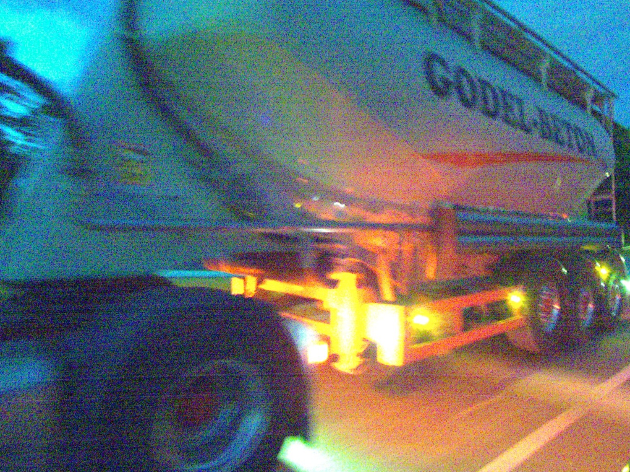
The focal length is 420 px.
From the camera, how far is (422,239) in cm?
396

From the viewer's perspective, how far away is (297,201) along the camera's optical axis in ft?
10.0

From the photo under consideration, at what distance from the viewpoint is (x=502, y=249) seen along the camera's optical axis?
4.29 meters

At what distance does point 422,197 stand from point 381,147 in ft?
2.04

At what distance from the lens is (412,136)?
3249 mm

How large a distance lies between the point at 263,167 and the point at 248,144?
0.62ft

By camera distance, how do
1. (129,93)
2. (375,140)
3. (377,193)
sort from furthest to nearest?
(377,193) > (375,140) > (129,93)

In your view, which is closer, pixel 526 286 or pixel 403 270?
pixel 403 270

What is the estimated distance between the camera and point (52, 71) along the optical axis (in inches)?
93.6

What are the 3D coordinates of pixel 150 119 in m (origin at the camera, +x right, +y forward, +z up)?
(-1.10, 2.82, 0.75)

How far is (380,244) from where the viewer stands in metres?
3.74

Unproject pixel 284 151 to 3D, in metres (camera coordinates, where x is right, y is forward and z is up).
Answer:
(-0.23, 3.17, 0.62)

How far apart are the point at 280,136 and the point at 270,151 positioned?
0.17 meters

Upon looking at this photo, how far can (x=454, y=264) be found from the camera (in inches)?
179

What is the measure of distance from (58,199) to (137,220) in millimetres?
450

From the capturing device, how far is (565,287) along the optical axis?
202 inches

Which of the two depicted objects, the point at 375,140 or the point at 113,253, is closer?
the point at 113,253

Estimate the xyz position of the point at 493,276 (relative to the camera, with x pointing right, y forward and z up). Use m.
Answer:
(2.20, 5.08, -0.47)

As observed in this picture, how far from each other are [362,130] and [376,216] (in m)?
0.82

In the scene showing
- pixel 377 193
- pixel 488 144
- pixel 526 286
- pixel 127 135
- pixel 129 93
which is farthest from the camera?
pixel 526 286

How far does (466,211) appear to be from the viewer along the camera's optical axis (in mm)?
3829

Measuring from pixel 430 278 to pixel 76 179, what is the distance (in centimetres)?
322

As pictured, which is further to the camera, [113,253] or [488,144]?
[488,144]
